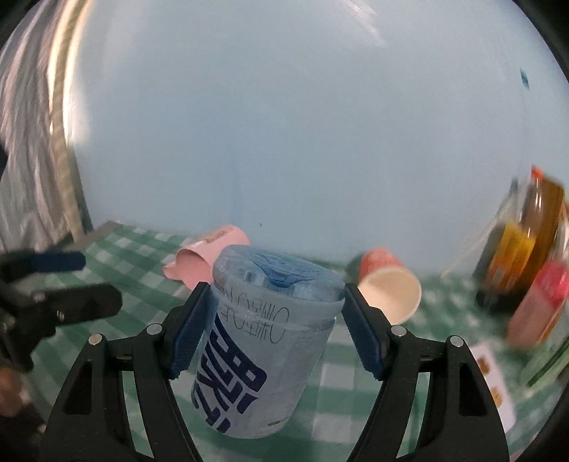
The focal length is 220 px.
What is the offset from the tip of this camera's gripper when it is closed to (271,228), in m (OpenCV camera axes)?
(-0.009, -0.041, 0.249)

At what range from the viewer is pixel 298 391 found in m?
0.09

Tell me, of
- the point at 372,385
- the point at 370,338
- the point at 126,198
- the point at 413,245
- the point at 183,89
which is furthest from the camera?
the point at 126,198

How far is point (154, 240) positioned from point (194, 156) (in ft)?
0.61

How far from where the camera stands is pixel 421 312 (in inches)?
10.17

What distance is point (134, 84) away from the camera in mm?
301

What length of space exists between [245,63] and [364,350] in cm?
37.1

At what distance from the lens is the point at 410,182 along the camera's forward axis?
11.62 inches

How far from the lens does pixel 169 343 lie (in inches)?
2.63

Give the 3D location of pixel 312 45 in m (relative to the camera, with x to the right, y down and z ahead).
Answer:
(0.053, -0.275, 0.235)

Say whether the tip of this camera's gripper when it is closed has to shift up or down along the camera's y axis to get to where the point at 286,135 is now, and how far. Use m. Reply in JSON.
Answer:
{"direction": "up", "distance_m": 0.179}

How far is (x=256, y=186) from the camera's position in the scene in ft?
1.15

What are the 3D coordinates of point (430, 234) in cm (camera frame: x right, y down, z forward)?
(27.4, 0.7, 32.2)

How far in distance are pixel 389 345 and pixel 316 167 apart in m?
0.29

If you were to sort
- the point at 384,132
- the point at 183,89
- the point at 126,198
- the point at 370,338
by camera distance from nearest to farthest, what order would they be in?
1. the point at 370,338
2. the point at 384,132
3. the point at 183,89
4. the point at 126,198

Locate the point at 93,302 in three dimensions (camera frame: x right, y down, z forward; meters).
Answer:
(-0.089, 0.035, 0.075)

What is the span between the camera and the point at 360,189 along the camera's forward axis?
0.32 metres

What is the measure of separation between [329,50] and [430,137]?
0.20 metres

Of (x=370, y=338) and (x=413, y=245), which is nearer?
(x=370, y=338)

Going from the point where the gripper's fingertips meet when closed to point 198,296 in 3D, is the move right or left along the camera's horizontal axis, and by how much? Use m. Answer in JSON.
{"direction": "left", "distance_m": 0.038}

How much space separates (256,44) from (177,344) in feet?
1.23

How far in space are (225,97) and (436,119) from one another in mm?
338

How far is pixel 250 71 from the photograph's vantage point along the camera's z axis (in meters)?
0.27

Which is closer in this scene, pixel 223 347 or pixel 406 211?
pixel 223 347

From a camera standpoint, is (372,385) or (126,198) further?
(126,198)

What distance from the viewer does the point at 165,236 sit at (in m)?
0.41

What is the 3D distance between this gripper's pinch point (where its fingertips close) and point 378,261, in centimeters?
18.9
